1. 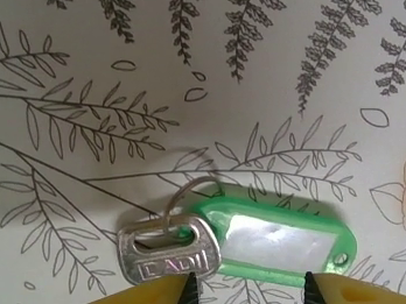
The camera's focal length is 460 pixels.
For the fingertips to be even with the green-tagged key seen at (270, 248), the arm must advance 1.0 in.
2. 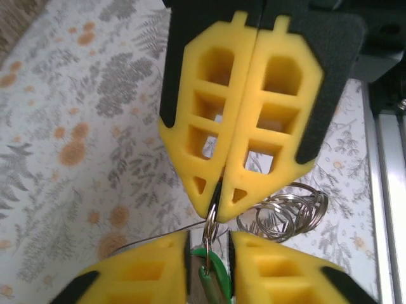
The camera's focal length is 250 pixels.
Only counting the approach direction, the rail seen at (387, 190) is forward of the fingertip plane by 7.2 in.
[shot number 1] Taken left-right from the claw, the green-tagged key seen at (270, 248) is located 0.2 in to the right.
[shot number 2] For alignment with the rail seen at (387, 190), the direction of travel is right.
